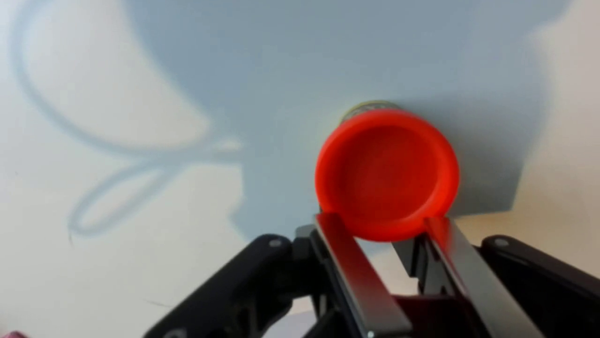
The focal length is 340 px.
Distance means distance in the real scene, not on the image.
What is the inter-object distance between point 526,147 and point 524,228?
0.048 meters

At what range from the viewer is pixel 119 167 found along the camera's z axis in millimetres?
200

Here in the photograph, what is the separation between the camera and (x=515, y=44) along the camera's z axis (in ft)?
0.513

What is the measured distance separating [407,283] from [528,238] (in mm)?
72

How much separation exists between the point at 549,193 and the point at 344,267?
0.482ft

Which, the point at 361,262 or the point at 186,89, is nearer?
the point at 361,262

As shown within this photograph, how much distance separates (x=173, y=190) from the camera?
0.666 ft

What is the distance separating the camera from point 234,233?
21.0 centimetres

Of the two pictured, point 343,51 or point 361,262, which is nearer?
point 361,262

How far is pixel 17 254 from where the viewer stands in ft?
0.776

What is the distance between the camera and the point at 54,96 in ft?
0.614

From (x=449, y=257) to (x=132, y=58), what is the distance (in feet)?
0.559

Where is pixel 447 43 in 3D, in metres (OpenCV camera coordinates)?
(0.067, -0.059, 0.159)

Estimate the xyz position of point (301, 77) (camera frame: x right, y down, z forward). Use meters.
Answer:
(0.000, -0.046, 0.170)

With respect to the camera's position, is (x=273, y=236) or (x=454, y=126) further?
(x=454, y=126)

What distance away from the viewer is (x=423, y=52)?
161 mm

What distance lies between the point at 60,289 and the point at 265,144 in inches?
7.53

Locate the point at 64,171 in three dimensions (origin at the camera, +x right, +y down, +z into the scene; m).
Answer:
(-0.141, 0.000, 0.206)

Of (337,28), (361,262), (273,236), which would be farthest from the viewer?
(337,28)

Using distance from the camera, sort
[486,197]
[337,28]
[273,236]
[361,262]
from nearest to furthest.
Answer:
[361,262] < [273,236] < [337,28] < [486,197]

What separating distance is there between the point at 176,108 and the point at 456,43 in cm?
14.2

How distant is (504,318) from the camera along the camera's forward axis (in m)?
0.075

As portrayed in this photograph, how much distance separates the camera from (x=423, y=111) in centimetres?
17.2
